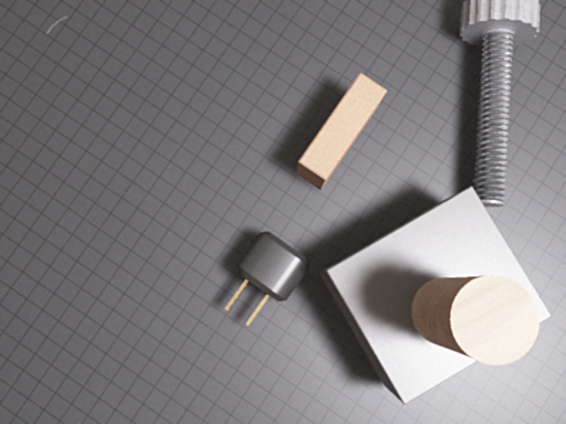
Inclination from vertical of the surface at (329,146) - 90°
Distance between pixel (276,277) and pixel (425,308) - 78 mm
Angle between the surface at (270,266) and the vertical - 90°
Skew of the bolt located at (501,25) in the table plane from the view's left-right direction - 85°
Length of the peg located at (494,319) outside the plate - 64 mm
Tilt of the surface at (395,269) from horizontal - 0°
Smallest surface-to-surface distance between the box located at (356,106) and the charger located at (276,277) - 34 mm
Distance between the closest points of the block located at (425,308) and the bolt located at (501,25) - 7 mm
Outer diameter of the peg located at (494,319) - 30 mm
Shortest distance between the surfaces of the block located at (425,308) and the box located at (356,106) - 37 mm
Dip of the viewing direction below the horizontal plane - 83°
